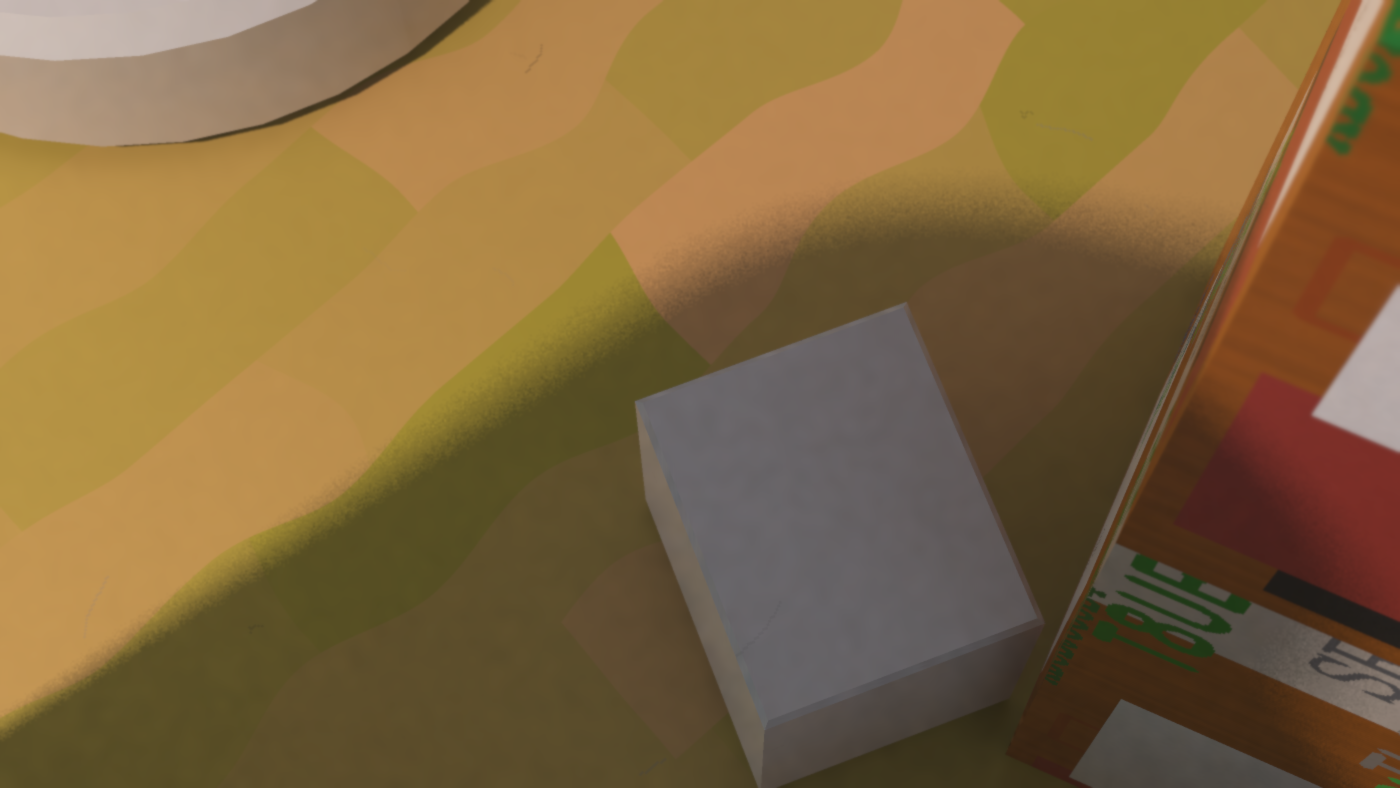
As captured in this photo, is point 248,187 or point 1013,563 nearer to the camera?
point 1013,563

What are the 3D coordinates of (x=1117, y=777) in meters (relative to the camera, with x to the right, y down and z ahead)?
(0.050, 0.046, 0.326)

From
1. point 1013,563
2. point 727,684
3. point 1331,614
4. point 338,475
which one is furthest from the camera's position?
point 338,475

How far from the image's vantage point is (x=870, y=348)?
0.31 meters

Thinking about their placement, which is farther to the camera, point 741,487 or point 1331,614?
point 741,487

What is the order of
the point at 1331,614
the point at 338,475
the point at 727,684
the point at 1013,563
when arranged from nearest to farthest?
1. the point at 1331,614
2. the point at 1013,563
3. the point at 727,684
4. the point at 338,475

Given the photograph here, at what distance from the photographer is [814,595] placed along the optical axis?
0.30m

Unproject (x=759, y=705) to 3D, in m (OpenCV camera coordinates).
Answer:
(0.007, 0.034, 0.302)

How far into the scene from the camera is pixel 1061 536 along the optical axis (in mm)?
351

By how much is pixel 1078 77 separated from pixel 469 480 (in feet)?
0.33

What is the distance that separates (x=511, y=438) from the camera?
14.02 inches

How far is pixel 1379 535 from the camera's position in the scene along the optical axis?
21.3 centimetres

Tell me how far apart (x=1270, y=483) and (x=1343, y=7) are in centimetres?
6.8

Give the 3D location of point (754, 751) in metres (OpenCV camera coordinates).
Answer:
(0.007, 0.043, 0.326)

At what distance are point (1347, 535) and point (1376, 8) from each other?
0.197 feet

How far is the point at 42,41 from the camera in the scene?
0.34 metres

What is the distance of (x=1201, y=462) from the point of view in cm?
21.5

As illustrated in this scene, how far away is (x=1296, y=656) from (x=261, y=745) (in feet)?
0.48

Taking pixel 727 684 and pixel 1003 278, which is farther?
pixel 1003 278

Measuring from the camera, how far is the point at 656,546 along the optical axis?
1.153ft

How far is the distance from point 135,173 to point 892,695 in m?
0.13

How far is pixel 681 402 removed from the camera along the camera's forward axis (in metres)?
0.31

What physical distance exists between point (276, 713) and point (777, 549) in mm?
77
